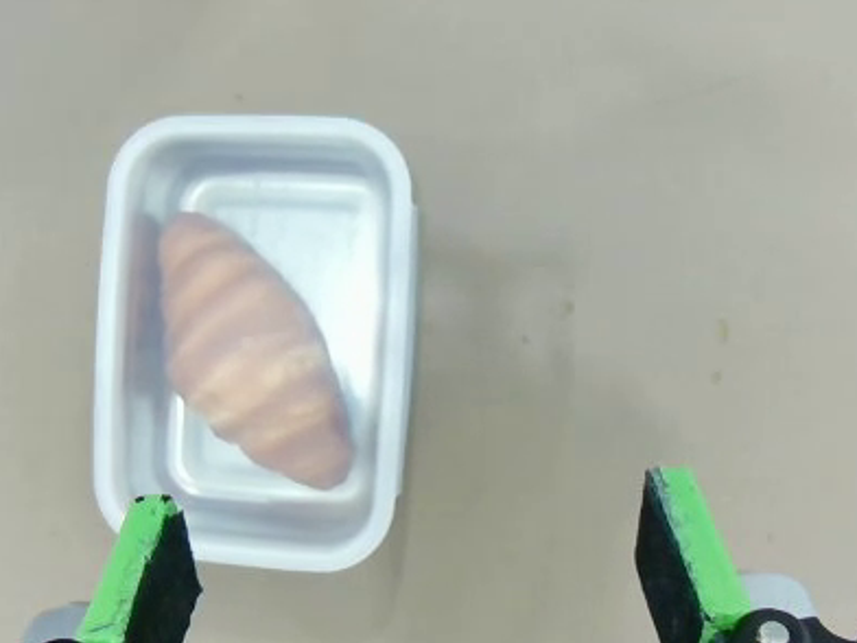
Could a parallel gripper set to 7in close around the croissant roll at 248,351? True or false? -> true
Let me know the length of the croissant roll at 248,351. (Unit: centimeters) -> Probably 12.8cm.
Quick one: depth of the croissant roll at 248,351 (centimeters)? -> It's about 34.7cm away.
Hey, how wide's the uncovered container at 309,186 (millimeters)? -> I'd put it at 147mm.
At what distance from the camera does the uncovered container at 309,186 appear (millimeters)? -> Close to 385mm.
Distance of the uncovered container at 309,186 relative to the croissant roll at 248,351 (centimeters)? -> About 9.0cm, straight-line.
